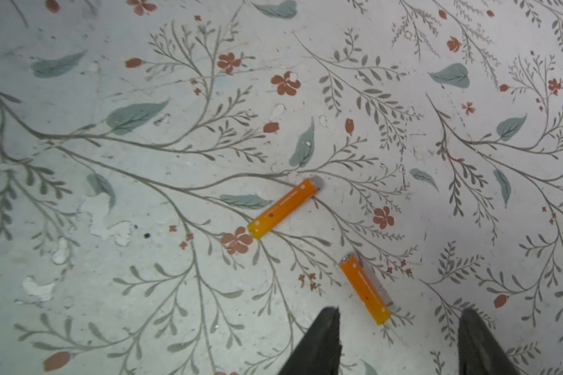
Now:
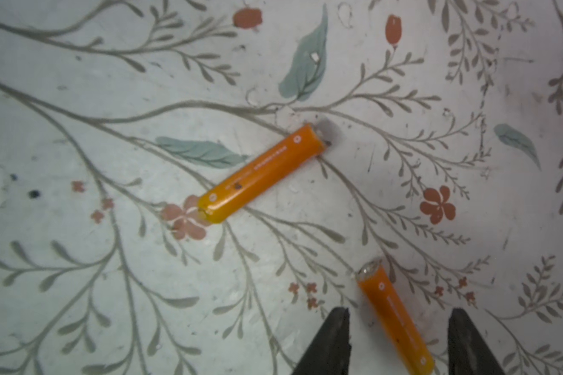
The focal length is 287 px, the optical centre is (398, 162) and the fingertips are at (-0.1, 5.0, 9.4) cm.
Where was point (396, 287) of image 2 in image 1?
[364, 270]
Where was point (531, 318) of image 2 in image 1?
[447, 281]
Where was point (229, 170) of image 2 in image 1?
[261, 210]
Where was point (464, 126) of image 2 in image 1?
[393, 172]
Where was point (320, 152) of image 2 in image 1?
[313, 194]
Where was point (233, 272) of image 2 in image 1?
[264, 271]
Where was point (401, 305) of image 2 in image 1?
[367, 279]
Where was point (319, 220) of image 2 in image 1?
[315, 234]
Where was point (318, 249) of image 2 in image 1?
[315, 251]
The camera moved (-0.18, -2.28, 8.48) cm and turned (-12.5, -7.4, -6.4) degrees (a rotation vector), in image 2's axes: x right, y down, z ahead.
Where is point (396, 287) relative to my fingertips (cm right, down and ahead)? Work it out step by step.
Match in image 1: (364, 270)
Lens distortion: small
Without the rotation = (364, 270) rotated by (12.5, 7.4, 6.4) degrees = (394, 200)
Shift in y = 200 - 287 = -87 px
Pixels from centre = 200 - 162 = 38 px
Depth = (focal length * move down - pixels from centre * move ahead) / shift = (287 * (-2.28) - 38 * 8.48) / (-87) = (-654.36 - 322.24) / (-87) = -976.6 / (-87) = 11.2 cm
Right of the camera ≈ -0.1 cm
Down from the camera ≈ 4.6 cm
From the fingertips = (right, down, depth) - fingertips = (-0.1, 4.6, 11.2) - (-0.1, 5.0, 9.4) = (0.0, -0.4, 1.8) cm
Would the fingertips close on that exact spot? no
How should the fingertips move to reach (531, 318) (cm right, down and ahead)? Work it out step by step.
Match in image 1: (447, 281)
Lens distortion: small
Without the rotation = (447, 281) rotated by (12.5, 7.4, 6.4) degrees = (472, 221)
Shift in y = 221 - 318 = -97 px
Pixels from centre = 221 - 162 = 59 px
Depth = (focal length * move down - pixels from centre * move ahead) / shift = (287 * (-2.28) - 59 * 8.48) / (-97) = (-654.36 - 500.32) / (-97) = -1154.68 / (-97) = 11.9 cm
Right of the camera ≈ 5.5 cm
Down from the camera ≈ 6.1 cm
From the fingertips = (right, down, depth) - fingertips = (5.5, 6.1, 11.9) - (-0.1, 5.0, 9.4) = (5.6, 1.1, 2.5) cm
Would the fingertips close on that exact spot? no
